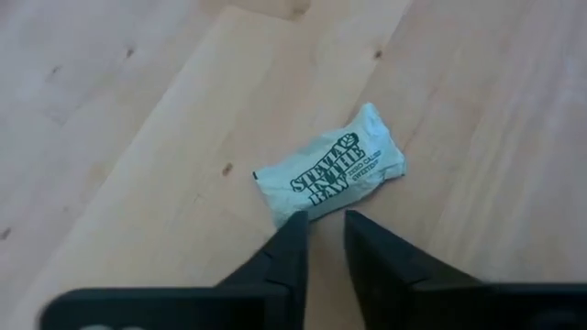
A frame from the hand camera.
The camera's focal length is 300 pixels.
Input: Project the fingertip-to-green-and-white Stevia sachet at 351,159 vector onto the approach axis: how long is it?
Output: 0.008 m
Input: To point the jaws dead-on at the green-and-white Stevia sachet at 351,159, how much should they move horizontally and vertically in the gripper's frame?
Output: 0.011 m to the right and 0.021 m up
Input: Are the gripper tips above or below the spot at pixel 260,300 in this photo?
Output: above
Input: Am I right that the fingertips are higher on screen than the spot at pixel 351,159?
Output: no
